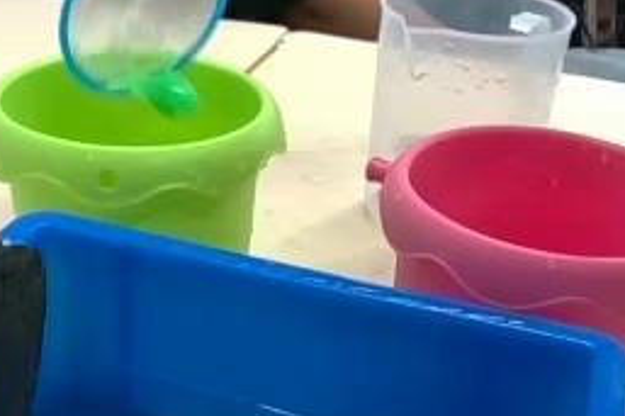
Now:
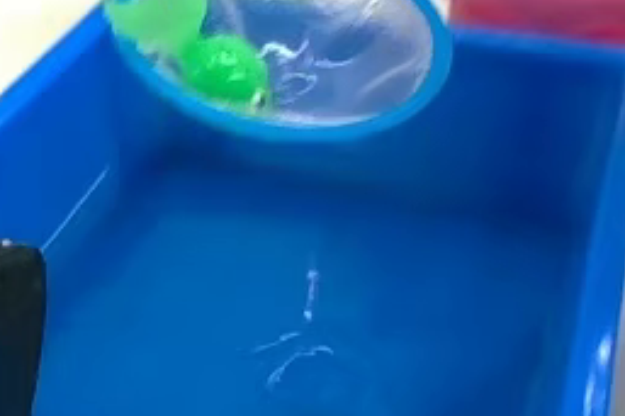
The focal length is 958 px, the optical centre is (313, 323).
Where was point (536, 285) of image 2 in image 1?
out of view
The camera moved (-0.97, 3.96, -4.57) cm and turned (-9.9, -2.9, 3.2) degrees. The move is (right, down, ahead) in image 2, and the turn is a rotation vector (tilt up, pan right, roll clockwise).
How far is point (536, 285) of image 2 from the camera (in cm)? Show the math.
In image 1: out of view, so can't triangulate
Depth by eye ~ 31.2 cm
